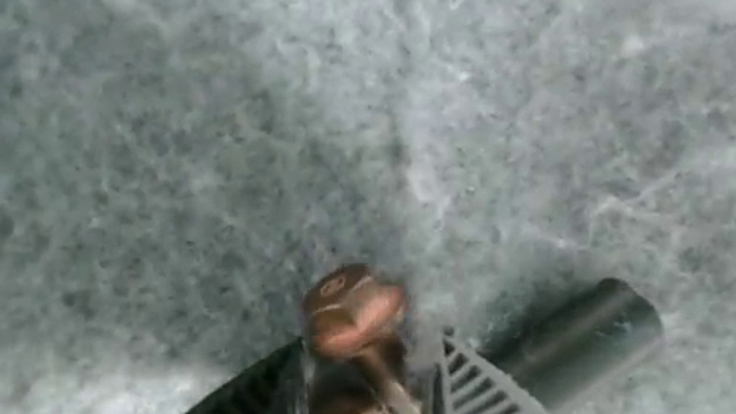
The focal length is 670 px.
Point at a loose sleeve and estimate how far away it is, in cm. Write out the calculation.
Position in the image: (580, 339)
Endpoints: (553, 307), (599, 378)
Span in the image = sqrt((599 - 553)^2 + (378 - 307)^2) = 85 px
Physical span ≈ 1.6 cm
Distance = focal length * physical span / span in the image = 670 * 1.6 / 85 = 12.6 cm
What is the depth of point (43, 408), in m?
0.12
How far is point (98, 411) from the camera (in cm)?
11.6
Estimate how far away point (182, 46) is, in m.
0.11
